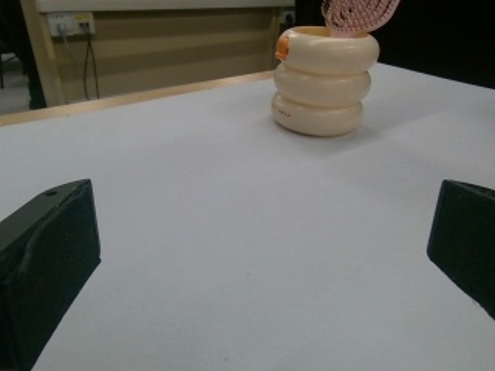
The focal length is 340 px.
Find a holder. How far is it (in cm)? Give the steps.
Location: (324, 82)
Opposite edges: (274, 72), (369, 87)
Apparent size = sqrt((369 - 274)^2 + (87 - 72)^2) = 96 px
Physical size ≈ 9.8 cm
Depth = focal length * physical size / apparent size = 340 * 9.8 / 96 = 34.7 cm
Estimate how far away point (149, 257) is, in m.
0.204
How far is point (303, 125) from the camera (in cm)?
35.4
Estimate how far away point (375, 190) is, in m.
0.273
